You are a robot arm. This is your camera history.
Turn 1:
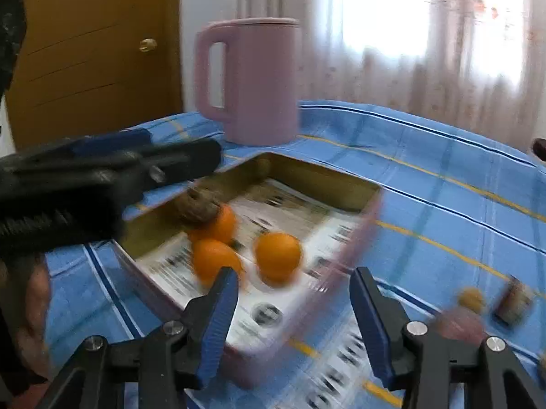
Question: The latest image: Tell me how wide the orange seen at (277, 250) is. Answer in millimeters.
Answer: It measures about 35 mm.

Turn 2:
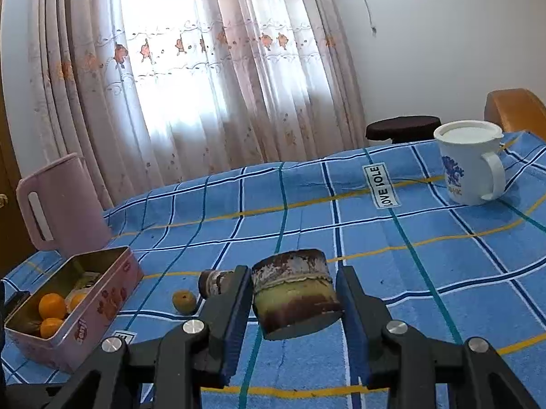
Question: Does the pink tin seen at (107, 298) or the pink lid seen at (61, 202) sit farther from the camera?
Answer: Farther: the pink lid

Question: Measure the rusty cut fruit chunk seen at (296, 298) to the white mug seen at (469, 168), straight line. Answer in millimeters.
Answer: That's roughly 310 mm.

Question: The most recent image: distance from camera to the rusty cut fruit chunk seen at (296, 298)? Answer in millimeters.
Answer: It's about 94 mm away.

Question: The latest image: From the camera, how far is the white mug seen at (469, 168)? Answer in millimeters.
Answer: The white mug seen at (469, 168) sits about 298 mm away.

